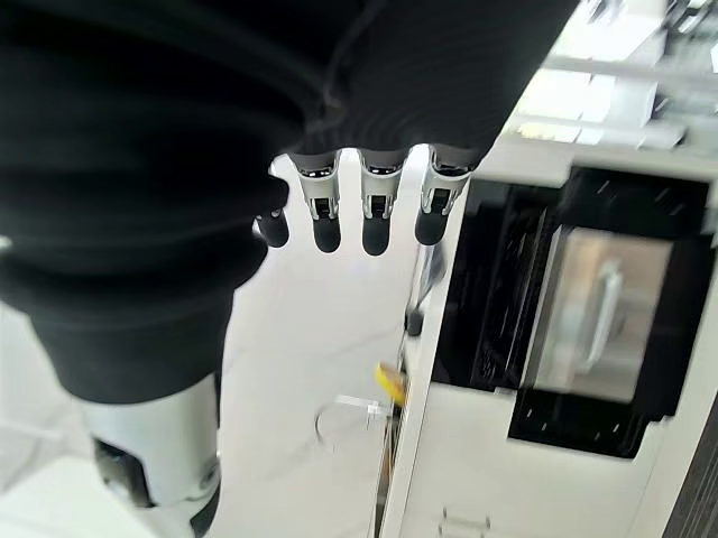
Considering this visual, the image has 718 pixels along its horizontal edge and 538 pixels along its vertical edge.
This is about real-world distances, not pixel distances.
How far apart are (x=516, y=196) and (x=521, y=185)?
0.089 ft

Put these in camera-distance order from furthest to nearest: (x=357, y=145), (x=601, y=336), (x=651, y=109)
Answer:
1. (x=651, y=109)
2. (x=601, y=336)
3. (x=357, y=145)

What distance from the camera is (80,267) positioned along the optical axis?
48 millimetres

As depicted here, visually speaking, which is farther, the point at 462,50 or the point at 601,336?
the point at 601,336

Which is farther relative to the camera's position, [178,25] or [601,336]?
[601,336]

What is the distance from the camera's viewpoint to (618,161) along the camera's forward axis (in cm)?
55.6

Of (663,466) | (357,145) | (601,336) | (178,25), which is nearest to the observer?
(178,25)

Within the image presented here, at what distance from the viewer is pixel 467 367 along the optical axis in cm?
89.3

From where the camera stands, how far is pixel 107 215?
0.150 ft

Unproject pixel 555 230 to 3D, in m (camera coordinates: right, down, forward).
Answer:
(0.348, -0.095, 0.570)

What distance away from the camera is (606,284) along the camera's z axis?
1.847 ft

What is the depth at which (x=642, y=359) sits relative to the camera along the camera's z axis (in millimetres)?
575

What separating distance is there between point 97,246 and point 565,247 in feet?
2.164

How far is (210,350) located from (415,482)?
1055 millimetres

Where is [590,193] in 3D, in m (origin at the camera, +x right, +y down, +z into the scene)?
(0.399, -0.153, 0.562)

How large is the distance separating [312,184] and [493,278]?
31.22 inches

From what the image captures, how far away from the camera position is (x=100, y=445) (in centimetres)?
6.2

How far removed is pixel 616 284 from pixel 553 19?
64.2 cm

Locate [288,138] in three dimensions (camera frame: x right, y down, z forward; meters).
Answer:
(-0.010, -0.027, 0.063)

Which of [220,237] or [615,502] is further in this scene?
[615,502]

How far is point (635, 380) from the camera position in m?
0.581

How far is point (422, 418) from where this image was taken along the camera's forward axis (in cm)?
88.3
